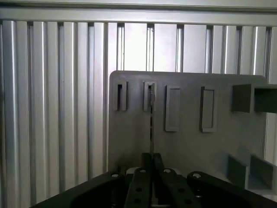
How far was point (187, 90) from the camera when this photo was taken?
0.222 m

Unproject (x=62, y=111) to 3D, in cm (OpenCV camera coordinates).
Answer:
(-10.4, 0.8, 23.3)

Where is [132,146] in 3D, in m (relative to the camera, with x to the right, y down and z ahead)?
(-0.007, 0.054, 0.225)

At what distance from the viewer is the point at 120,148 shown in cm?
22.5

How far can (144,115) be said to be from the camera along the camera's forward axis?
0.224 m

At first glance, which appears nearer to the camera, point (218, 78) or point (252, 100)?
point (252, 100)

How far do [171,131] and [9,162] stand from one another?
22.6 centimetres

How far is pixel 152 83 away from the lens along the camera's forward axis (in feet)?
0.654

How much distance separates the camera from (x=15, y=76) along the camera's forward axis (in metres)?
0.228

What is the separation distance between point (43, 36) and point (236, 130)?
28.8 centimetres

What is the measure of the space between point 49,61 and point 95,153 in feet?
0.455

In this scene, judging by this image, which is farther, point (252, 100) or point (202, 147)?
point (202, 147)

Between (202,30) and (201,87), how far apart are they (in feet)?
0.255

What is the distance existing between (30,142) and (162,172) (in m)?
0.205

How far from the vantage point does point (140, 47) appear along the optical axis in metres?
0.228

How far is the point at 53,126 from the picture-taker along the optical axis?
9.10 inches

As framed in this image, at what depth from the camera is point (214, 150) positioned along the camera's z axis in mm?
226

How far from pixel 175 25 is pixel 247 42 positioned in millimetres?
102

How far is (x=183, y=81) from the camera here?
22.2 cm

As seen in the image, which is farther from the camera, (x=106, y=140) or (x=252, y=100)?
(x=106, y=140)

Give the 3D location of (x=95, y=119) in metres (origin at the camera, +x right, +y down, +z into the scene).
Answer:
(-0.057, 0.018, 0.231)
